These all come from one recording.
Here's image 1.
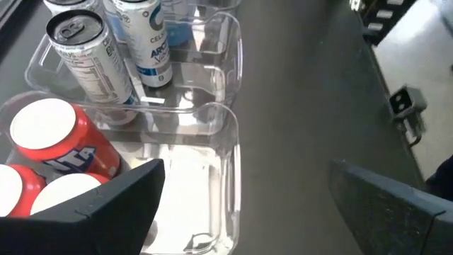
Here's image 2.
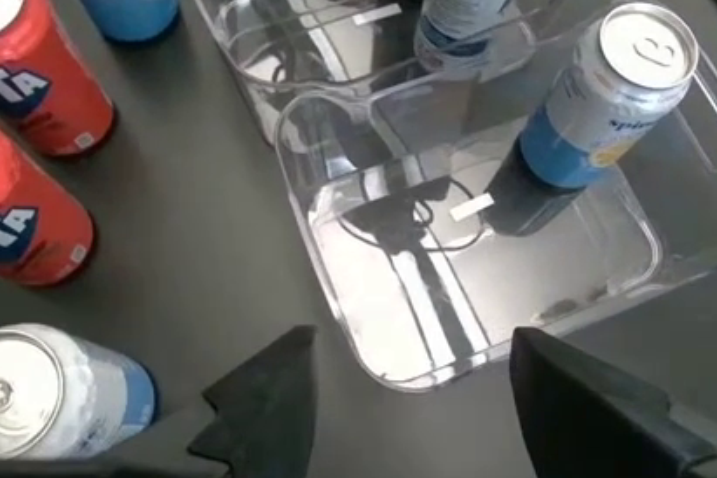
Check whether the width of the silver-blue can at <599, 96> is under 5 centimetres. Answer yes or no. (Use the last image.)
No.
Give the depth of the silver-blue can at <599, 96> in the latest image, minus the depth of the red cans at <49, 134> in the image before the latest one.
10.5 centimetres.
